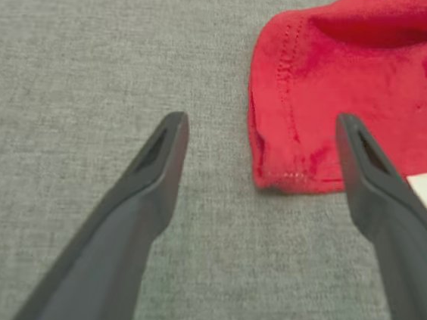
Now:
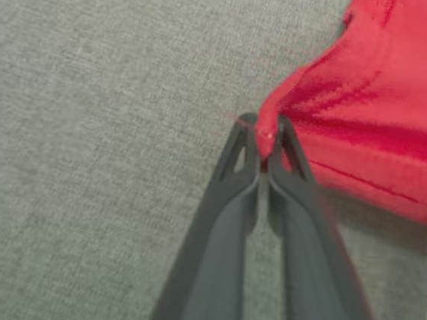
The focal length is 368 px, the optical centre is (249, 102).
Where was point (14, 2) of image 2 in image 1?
out of view
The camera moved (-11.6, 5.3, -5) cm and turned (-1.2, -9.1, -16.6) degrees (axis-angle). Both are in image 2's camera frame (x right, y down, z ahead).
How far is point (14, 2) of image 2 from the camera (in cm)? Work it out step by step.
Match in image 1: out of view, so can't triangulate
Estimated depth ≈ 13.8 cm
